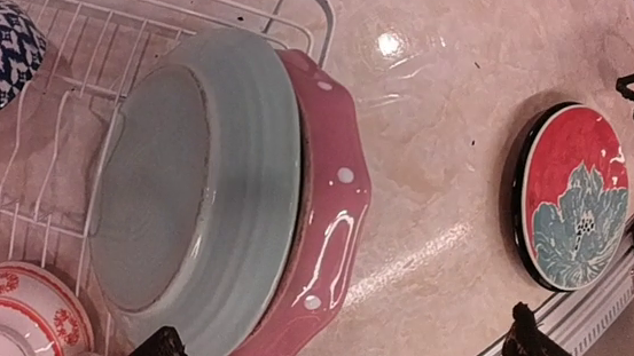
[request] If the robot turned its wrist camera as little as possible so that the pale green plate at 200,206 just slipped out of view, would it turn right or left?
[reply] right
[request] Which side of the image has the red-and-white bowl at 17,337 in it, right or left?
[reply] left
